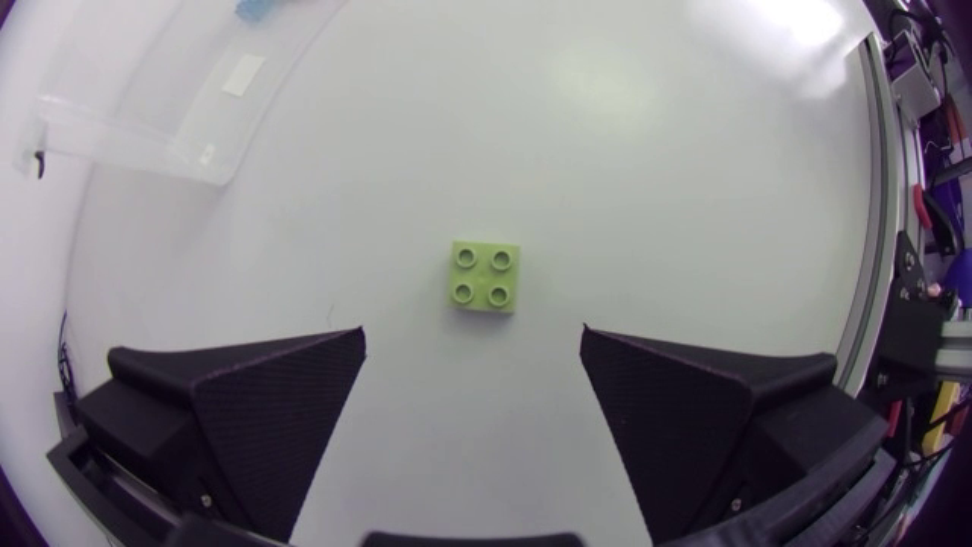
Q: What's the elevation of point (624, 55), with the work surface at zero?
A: Its height is 0 millimeters.
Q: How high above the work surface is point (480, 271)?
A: It's 19 millimeters up.
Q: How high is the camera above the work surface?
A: The camera is at 175 millimeters.
